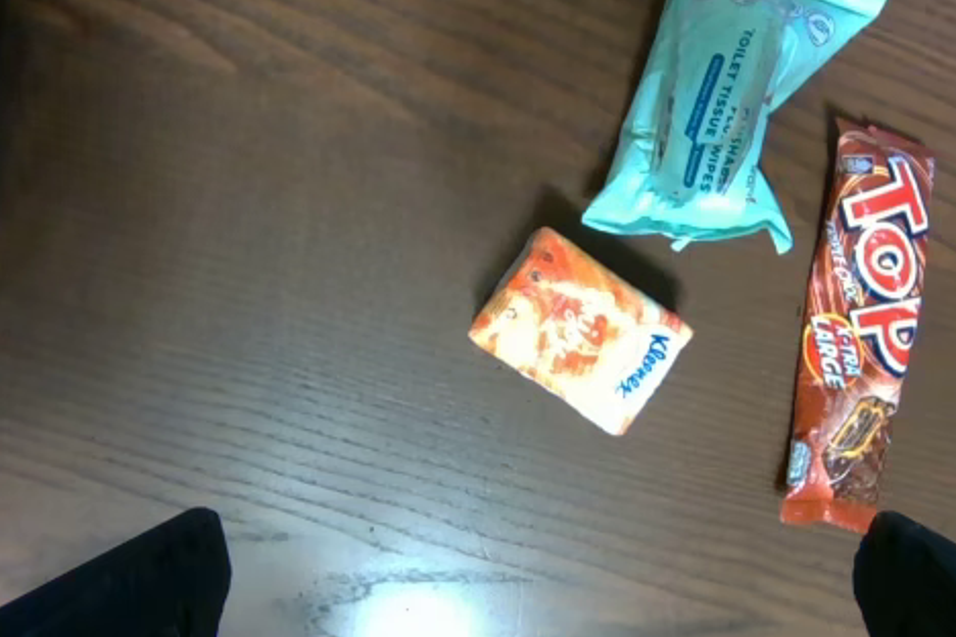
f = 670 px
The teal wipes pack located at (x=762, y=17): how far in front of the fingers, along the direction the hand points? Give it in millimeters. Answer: Approx. 195 mm.
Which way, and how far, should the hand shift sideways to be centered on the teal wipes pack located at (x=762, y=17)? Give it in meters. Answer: From here, 0.082 m right.
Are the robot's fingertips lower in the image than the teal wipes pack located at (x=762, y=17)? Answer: Yes.
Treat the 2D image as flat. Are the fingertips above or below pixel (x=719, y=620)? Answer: The fingertips appear above pixel (x=719, y=620) in the 2D image.
